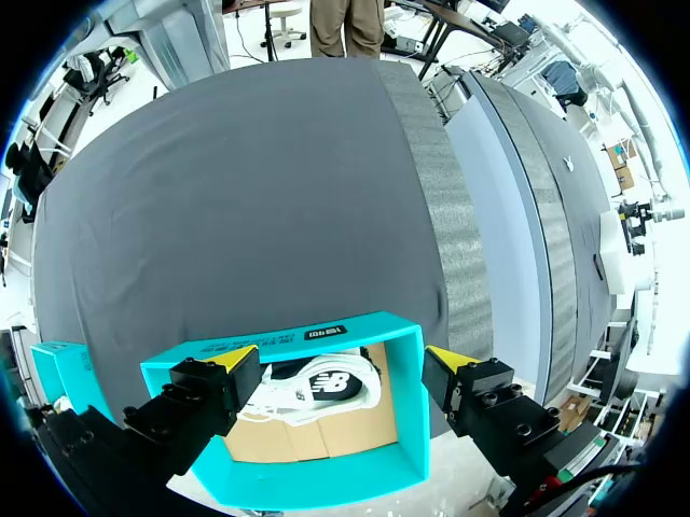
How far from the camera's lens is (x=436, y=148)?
17.17 inches

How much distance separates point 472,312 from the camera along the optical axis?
41.2 cm

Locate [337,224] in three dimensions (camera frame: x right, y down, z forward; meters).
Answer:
(-0.009, -0.068, 0.385)

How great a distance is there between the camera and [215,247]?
0.351m

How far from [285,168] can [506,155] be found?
27.35 inches

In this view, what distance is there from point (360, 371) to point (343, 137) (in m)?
0.414

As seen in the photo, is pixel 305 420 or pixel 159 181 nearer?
pixel 305 420

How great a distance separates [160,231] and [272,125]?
308 mm

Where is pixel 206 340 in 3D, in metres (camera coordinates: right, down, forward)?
(-0.234, 0.132, 0.325)

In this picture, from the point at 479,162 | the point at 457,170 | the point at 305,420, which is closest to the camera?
the point at 305,420

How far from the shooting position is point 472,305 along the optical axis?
1.356 ft

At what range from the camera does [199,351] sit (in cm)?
25.9

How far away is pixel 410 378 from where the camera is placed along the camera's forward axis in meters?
0.277

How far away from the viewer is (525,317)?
1.928ft

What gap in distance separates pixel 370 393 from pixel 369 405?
18mm

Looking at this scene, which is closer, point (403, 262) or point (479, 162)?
point (403, 262)

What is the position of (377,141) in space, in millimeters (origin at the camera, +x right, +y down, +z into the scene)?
(71, -250, 414)

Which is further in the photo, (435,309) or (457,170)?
(457,170)

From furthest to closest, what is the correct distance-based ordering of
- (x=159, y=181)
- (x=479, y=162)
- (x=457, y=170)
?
1. (x=479, y=162)
2. (x=457, y=170)
3. (x=159, y=181)

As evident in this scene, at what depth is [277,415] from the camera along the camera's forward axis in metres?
0.248

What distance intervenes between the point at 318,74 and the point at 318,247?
1.443ft

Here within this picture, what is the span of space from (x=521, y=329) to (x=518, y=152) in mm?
606

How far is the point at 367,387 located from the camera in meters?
0.266
